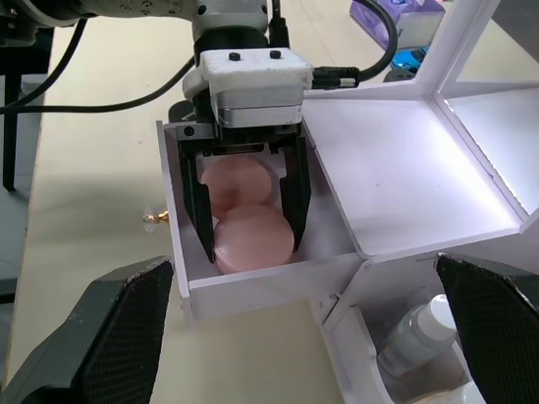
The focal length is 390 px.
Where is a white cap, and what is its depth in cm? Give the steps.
Position in the image: (435, 321)
Opposite edges: (429, 302), (441, 339)
Size in pixels = sqrt((441 - 429)^2 + (339 - 302)^2) = 39 px
Real size: about 2.2 cm
Distance = focal length * real size / size in pixels = 390 * 2.2 / 39 = 22.0 cm
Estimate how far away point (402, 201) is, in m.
0.26
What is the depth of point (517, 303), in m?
0.07
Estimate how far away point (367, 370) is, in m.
0.25
